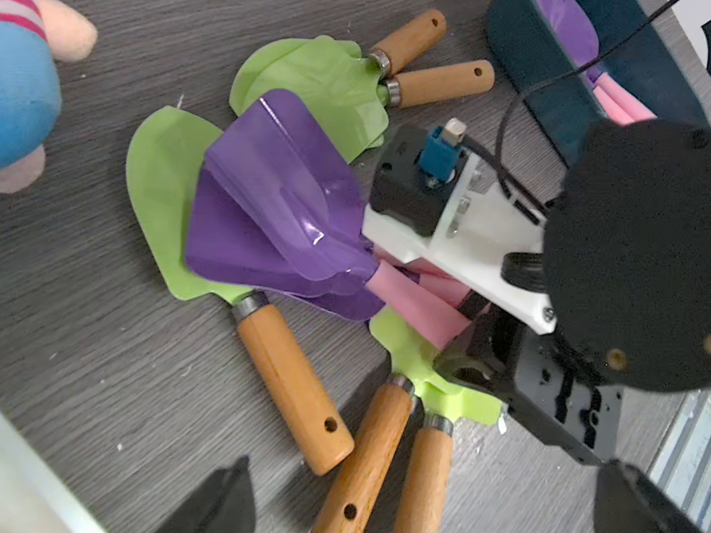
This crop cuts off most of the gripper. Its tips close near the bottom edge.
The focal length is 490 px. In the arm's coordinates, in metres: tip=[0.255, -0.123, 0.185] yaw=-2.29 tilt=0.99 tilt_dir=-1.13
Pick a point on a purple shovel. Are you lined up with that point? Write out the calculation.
Purple shovel: at (294, 245)
Spot straight below the gripper: (232, 465)
Gap right in the picture ≈ 0.006 m
Gap up in the picture ≈ 0.089 m
Picture right, in the arm's axes = (cos(yaw), sin(yaw)) = (cos(-2.29), sin(-2.29)) = (-0.659, -0.752)
Picture up, in the arm's axes = (-sin(yaw), cos(yaw)) = (0.752, -0.659)
Move = gap right · picture right + gap up · picture up = 0.006 · (-0.659, -0.752) + 0.089 · (0.752, -0.659) = (0.063, -0.063) m
Goal = tip + move = (0.255, -0.123) + (0.063, -0.063) = (0.318, -0.186) m
Length of the move = √(0.063² + (-0.063)²) = 0.089 m
Lined up (within 0.02 m)? 0.089 ≥ 0.02, so no
